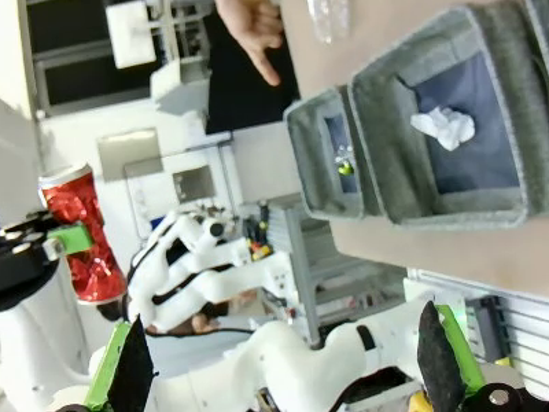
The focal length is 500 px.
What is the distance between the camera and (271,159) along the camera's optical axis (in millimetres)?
4904

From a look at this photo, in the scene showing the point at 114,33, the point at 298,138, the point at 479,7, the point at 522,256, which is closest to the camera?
the point at 479,7

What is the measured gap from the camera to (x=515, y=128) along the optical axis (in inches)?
16.29

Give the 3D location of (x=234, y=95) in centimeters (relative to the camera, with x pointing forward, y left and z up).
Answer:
(264.6, 21.6, 59.3)

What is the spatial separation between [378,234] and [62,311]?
4780 mm

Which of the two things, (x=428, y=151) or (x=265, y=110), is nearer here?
(x=428, y=151)

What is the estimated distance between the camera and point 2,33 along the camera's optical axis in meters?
5.30

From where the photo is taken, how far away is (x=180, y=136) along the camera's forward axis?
5720 mm

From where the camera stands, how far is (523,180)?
1.377 ft

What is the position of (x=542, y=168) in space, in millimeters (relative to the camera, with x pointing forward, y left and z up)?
(422, -251, 34)

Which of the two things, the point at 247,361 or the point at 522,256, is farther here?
the point at 247,361

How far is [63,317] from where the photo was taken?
4.92m

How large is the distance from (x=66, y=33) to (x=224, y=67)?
13.842 feet

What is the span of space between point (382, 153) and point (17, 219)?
14.004 feet

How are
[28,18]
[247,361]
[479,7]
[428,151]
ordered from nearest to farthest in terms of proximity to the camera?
[479,7] < [428,151] < [247,361] < [28,18]

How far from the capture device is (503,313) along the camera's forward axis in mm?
821

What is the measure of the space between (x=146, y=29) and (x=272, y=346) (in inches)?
169.96

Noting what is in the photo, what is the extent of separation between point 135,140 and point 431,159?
5370 mm

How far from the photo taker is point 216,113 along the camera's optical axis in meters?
2.71

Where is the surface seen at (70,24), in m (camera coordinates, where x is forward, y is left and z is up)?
(5.682, 2.558, 2.291)

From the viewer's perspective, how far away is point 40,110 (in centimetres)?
555.7

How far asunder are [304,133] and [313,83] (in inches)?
4.57

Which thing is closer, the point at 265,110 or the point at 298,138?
the point at 298,138
